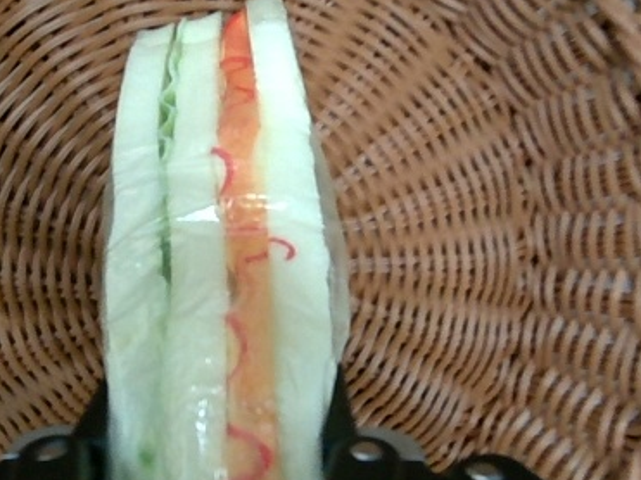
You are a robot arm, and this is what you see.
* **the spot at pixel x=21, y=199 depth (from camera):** 214 mm.
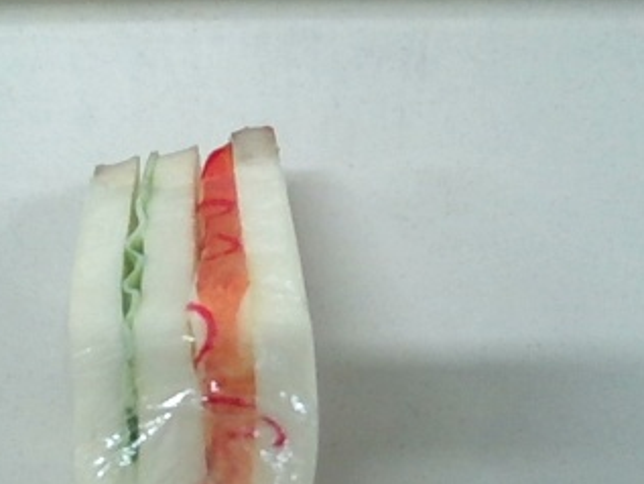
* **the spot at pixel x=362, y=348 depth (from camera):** 244 mm.
